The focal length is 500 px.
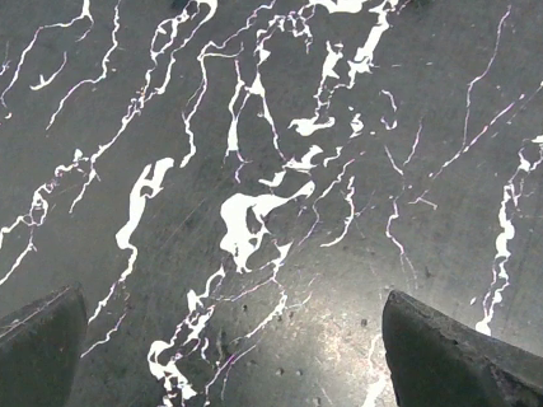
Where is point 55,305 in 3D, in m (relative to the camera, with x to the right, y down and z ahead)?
(-0.055, 0.026, 0.122)

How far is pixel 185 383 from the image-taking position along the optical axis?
0.745ft

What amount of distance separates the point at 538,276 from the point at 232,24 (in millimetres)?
206

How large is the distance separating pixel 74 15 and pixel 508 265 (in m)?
0.266

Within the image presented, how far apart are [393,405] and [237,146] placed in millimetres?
147

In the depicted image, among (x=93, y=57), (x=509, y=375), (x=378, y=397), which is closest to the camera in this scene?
(x=509, y=375)

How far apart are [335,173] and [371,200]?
0.023 meters

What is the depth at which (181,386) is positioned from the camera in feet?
0.744

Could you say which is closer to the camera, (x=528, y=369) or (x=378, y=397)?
(x=528, y=369)

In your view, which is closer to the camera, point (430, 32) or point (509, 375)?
point (509, 375)

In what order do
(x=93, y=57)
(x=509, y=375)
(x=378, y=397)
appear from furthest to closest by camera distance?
(x=93, y=57) → (x=378, y=397) → (x=509, y=375)

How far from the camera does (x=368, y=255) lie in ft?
0.817

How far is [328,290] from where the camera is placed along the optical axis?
0.243 metres

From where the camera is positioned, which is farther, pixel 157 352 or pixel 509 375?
pixel 157 352

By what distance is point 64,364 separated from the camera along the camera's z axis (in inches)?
4.96

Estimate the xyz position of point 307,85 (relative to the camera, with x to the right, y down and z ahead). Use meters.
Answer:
(0.019, -0.062, 0.274)

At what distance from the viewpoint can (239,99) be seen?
27.0cm

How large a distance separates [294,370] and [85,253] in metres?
0.117

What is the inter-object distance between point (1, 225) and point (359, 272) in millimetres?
181

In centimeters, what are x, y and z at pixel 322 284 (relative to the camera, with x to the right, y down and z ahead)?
(2.5, 3.9, 24.4)

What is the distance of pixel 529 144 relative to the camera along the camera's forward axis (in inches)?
10.62

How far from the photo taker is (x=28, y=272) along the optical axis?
238 millimetres

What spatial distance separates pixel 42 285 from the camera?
0.237 metres
